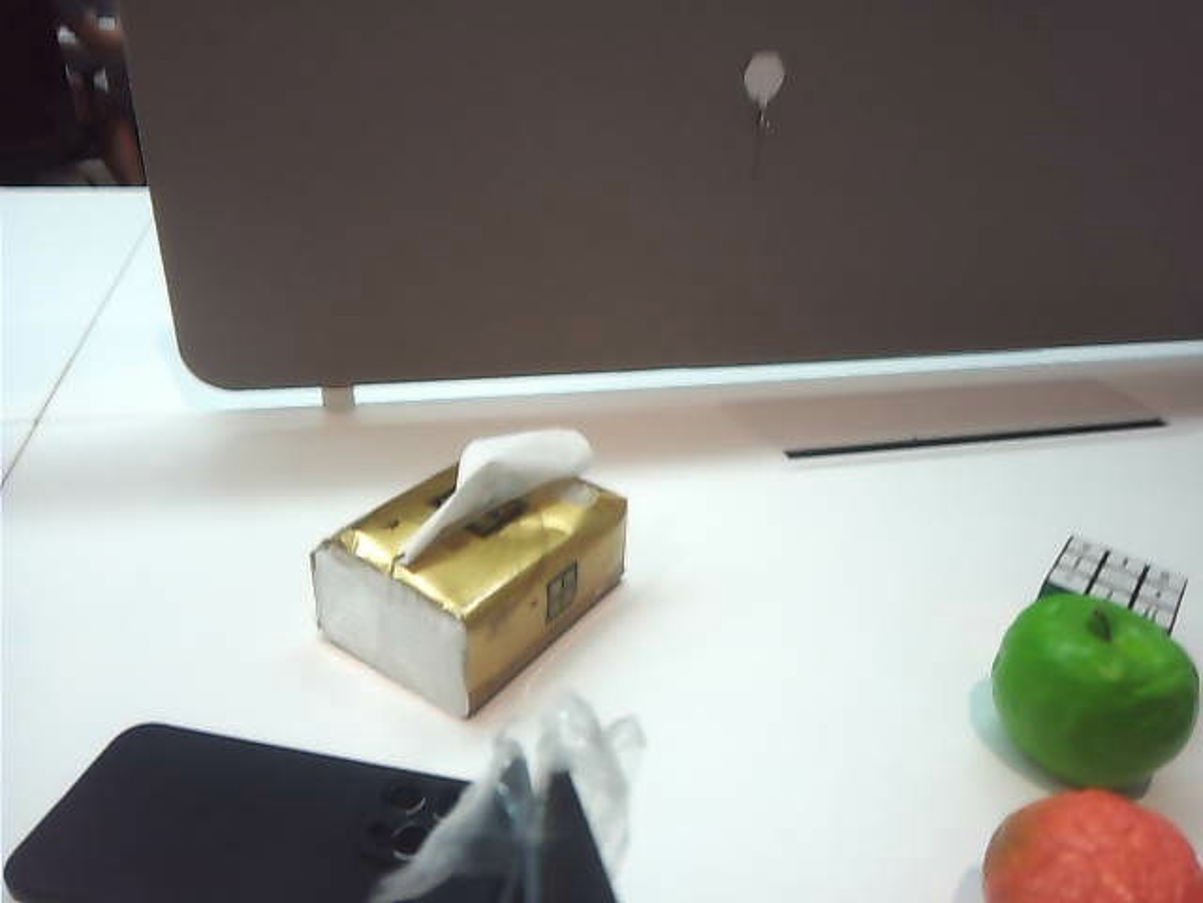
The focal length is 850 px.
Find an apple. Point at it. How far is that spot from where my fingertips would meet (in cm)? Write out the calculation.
Where the fingertips would meet: pixel (534, 796), depth ≈ 9.5 cm
Apple: pixel (1096, 687), depth ≈ 35.3 cm
Forward = object depth − fingertip depth = 35.3 − 9.5 = 25.8 cm
Right of the fingertips ≈ 20.6 cm
Down from the fingertips ≈ 5.8 cm
Total distance = √(forward² + right² + down²) = √(25.8² + 20.6² + 5.8²) = 33.5 cm
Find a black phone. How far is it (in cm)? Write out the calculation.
Position in the image: (185, 817)
Edges: (49, 813), (444, 813)
Size in pixels = 444 − 49 = 395 px
Physical size ≈ 14.6 cm
Depth = focal length × physical size ÷ size in pixels = 850 × 14.6 ÷ 395 = 31.4 cm
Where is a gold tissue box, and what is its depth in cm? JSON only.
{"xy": [453, 621], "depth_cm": 36.6}
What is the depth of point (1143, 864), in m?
0.266
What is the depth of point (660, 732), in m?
0.392
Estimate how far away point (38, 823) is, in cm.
32.7
